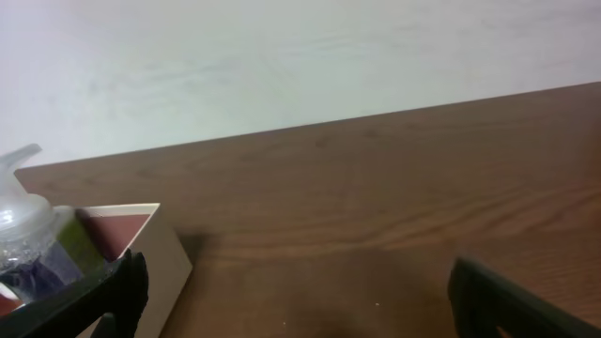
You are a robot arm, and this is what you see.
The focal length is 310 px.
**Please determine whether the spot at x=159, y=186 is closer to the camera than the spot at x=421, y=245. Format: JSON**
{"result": false}

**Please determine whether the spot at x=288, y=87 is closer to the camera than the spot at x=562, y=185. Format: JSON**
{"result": false}

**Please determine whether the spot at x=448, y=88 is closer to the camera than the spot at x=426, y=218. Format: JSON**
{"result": false}

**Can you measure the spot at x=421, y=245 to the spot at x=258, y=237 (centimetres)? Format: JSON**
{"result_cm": 18.0}

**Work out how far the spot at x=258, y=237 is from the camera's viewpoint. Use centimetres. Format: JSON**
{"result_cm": 36.1}

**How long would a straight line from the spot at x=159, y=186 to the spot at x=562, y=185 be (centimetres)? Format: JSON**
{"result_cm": 55.7}

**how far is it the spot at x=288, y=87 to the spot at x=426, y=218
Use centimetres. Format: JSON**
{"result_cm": 35.3}

